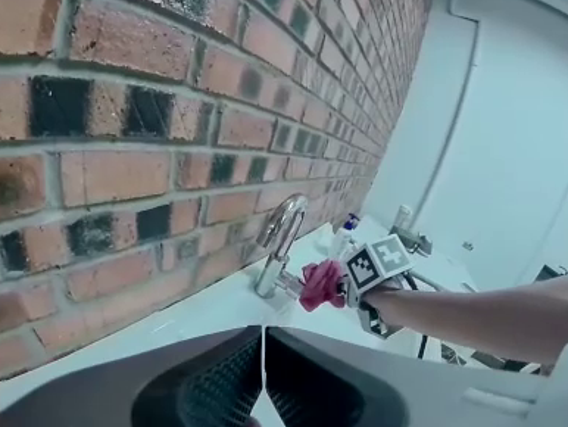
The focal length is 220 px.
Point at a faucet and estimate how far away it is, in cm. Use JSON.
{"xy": [284, 221], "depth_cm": 30.9}
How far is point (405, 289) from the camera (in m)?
0.295
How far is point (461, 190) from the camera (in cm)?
109.9
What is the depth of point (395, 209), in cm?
135.8
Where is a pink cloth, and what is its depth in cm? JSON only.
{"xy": [321, 279], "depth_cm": 46.1}
